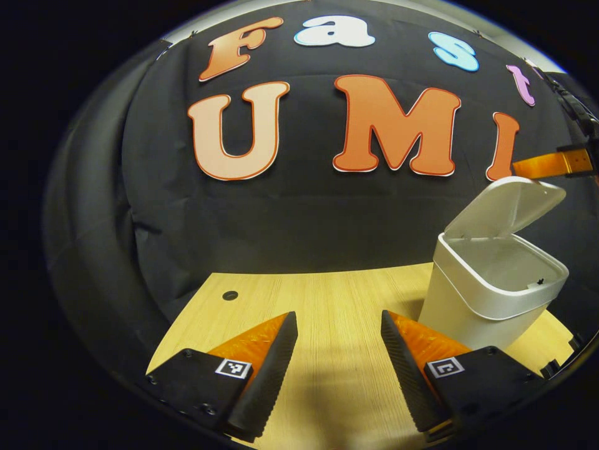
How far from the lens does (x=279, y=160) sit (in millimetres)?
486

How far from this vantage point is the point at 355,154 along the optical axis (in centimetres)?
46.1

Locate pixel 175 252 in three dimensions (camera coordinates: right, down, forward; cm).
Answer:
(-44.8, 10.6, 60.0)

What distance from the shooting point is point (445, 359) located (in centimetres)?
5.1

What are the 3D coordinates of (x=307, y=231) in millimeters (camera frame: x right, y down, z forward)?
(23, 22, 594)

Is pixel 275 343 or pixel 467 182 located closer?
pixel 275 343

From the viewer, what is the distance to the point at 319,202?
54.0cm

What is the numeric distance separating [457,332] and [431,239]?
47.4 centimetres

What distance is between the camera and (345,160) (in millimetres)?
473

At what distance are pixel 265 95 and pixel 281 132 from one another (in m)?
0.124

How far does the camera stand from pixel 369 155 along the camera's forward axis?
1.509ft

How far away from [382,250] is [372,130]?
429 millimetres

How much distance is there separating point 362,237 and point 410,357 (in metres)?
0.543

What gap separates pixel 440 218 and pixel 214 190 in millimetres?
713

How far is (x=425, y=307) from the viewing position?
1.011 feet

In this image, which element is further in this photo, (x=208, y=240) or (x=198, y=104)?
(x=208, y=240)

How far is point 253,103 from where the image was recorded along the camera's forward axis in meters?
0.405

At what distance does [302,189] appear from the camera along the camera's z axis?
0.525m

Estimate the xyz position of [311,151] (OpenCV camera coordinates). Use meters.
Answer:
(0.023, -0.210, 0.468)

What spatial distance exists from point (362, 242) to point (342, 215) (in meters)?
0.128
